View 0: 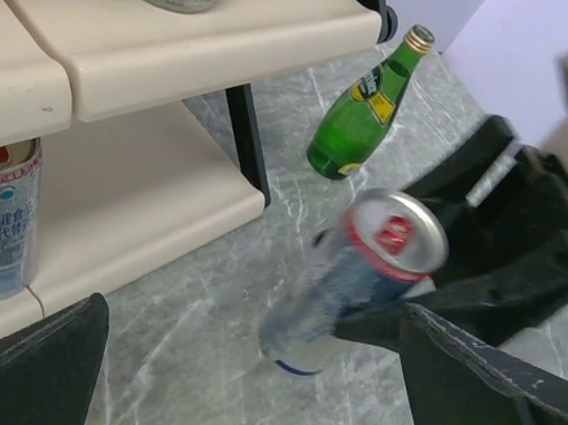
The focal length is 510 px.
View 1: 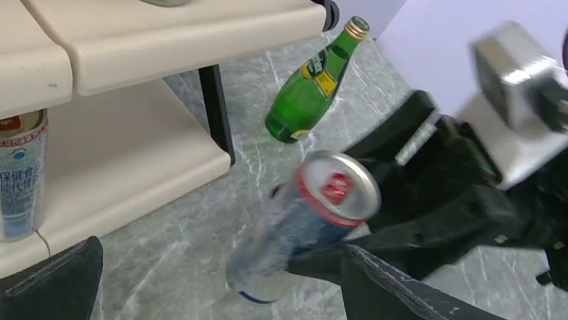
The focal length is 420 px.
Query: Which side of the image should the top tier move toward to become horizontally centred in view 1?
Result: right
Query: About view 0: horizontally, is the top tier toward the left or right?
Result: left
